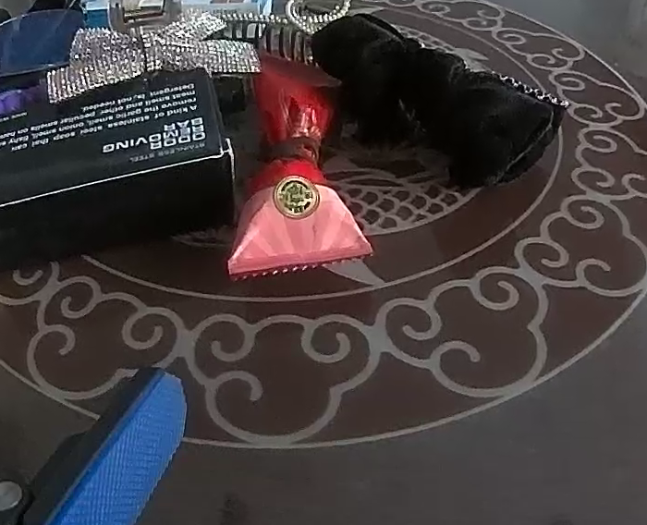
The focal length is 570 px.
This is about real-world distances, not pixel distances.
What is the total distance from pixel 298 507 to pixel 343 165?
0.454ft

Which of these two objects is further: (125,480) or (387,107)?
(387,107)

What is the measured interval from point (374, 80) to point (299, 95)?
2.9 centimetres

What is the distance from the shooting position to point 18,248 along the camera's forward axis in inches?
7.03

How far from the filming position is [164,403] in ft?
0.348

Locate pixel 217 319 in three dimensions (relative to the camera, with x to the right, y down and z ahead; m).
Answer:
(-0.035, 0.019, 0.183)

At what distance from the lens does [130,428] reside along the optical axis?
0.301 feet

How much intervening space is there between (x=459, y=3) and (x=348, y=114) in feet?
0.603

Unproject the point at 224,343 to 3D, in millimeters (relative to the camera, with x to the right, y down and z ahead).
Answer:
(-32, 26, 177)

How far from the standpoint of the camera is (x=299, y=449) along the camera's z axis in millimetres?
153

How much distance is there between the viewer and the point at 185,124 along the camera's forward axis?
180 millimetres

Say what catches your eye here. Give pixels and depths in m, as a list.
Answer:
- red-and-pink hair clip (299, 185): 0.172 m
- silver rhinestone bow (150, 56): 0.197 m

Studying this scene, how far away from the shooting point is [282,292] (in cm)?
18.9

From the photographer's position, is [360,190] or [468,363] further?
[360,190]

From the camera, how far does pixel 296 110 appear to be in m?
0.194

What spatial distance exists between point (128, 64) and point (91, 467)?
156 mm

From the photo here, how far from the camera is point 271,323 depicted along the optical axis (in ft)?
0.594

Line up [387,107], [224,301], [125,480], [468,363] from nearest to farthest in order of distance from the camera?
[125,480] → [468,363] → [224,301] → [387,107]
